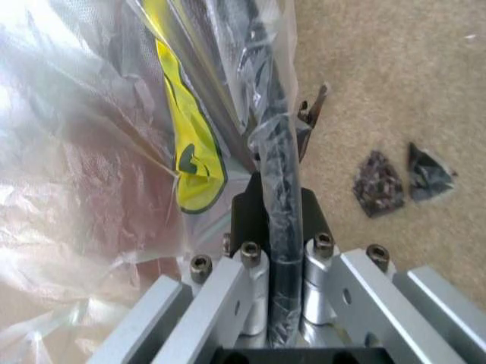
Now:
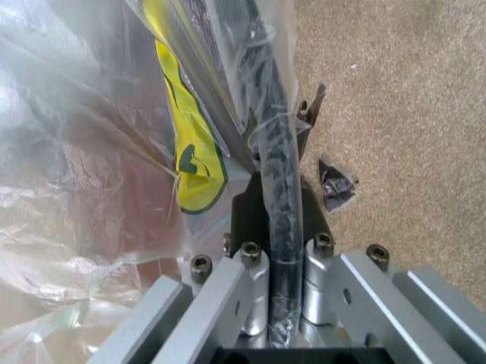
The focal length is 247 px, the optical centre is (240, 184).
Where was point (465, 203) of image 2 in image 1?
out of view
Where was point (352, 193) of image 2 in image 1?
[448, 186]
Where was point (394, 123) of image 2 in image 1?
out of view
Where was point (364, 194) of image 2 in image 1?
[462, 190]
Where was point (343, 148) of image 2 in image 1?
[443, 133]
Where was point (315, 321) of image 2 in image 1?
moved
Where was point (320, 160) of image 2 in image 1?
[411, 143]
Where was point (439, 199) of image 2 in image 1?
out of view
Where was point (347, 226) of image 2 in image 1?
[436, 223]
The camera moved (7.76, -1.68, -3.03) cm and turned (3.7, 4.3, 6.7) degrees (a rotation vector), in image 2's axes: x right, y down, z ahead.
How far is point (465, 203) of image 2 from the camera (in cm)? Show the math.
Match in image 1: out of view, so can't triangulate
Depth by eye ≈ 33.0 cm
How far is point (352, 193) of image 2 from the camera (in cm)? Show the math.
Match in image 1: (448, 186)
Lens distortion: small
Corrected for the turn = (448, 186) rotated by (-3.7, -4.3, -6.7) degrees = (418, 180)
Disparity in x = 418 - 352 = 66 px
Pixels from centre = 418 - 240 = 178 px
Depth = (focal length · move right - pixels from centre · move ahead) / disparity = (247 · 7.76 - 178 · (-3.03)) / 66 = (1916.72 - (-539.34)) / 66 = 2456.06 / 66 = 37.2 cm
